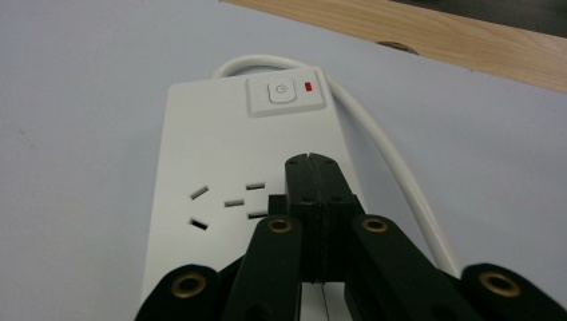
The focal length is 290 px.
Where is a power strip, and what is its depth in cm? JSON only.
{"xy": [246, 121], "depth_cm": 14.1}
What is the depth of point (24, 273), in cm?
13.1
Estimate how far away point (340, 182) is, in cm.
8.6
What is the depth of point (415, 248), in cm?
6.3
